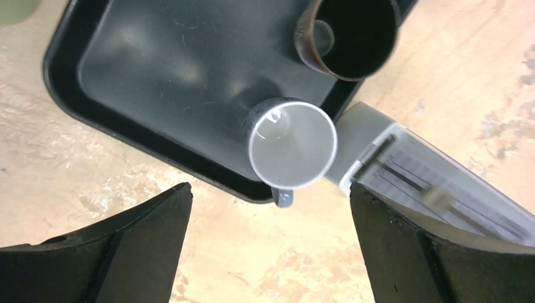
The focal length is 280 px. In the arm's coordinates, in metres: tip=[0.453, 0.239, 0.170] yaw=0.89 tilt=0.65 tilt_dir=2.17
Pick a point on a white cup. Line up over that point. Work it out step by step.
White cup: at (290, 130)
Spot straight below the gripper: (240, 153)
Offset right in the image ≈ 0.048 m
Offset up in the image ≈ 0.025 m
Image right, in the arm's axes = (cos(yaw), sin(yaw)) = (cos(0.89), sin(0.89)) = (0.629, 0.777)
Image up, in the arm's axes = (-sin(yaw), cos(yaw)) = (-0.777, 0.629)
Move = offset right × image right + offset up × image up = 0.048 × (0.629, 0.777) + 0.025 × (-0.777, 0.629) = (0.011, 0.053) m
Goal = tip + move = (0.453, 0.239) + (0.011, 0.053) = (0.464, 0.292) m
Distance to move = √(0.011² + 0.053²) = 0.054 m
Lined up to begin with (within 0.02 m)? 0.054 ≥ 0.02, so no
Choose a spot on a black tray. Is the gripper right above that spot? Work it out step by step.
Black tray: at (162, 66)
Spot straight below the gripper: (240, 153)
Offset right in the image ≈ -0.070 m
Offset up in the image ≈ 0.085 m
Image right, in the arm's axes = (cos(yaw), sin(yaw)) = (cos(0.89), sin(0.89)) = (0.629, 0.777)
Image up, in the arm's axes = (-sin(yaw), cos(yaw)) = (-0.777, 0.629)
Move = offset right × image right + offset up × image up = -0.070 × (0.629, 0.777) + 0.085 × (-0.777, 0.629) = (-0.110, -0.001) m
Goal = tip + move = (0.453, 0.239) + (-0.110, -0.001) = (0.343, 0.238) m
Distance to move = √((-0.110)² + (-0.001)²) = 0.110 m
Lined up (within 0.02 m)? 0.110 ≥ 0.02, so no
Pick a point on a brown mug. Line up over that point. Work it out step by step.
Brown mug: at (346, 31)
Spot straight below the gripper: (240, 153)
Offset right in the image ≈ 0.092 m
Offset up in the image ≈ 0.116 m
Image right, in the arm's axes = (cos(yaw), sin(yaw)) = (cos(0.89), sin(0.89)) = (0.629, 0.777)
Image up, in the arm's axes = (-sin(yaw), cos(yaw)) = (-0.777, 0.629)
Move = offset right × image right + offset up × image up = 0.092 × (0.629, 0.777) + 0.116 × (-0.777, 0.629) = (-0.032, 0.144) m
Goal = tip + move = (0.453, 0.239) + (-0.032, 0.144) = (0.421, 0.383) m
Distance to move = √((-0.032)² + 0.144²) = 0.148 m
Lined up to begin with (within 0.02 m)? 0.148 ≥ 0.02, so no
